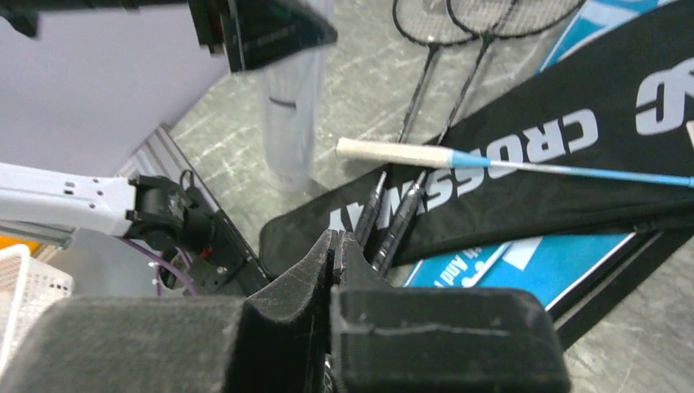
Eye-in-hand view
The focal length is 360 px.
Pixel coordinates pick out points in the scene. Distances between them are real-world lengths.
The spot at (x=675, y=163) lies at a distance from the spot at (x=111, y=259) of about 32.9 in.
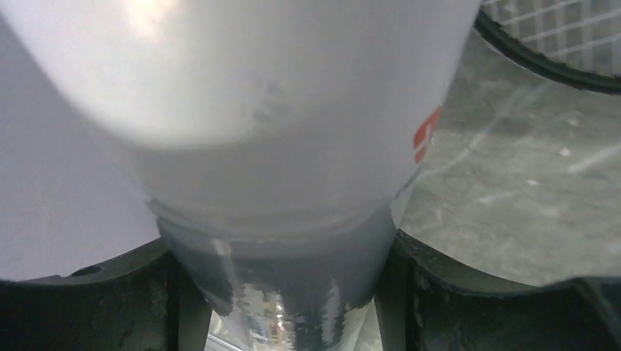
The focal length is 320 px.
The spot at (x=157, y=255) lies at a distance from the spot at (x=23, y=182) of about 8.8 in.
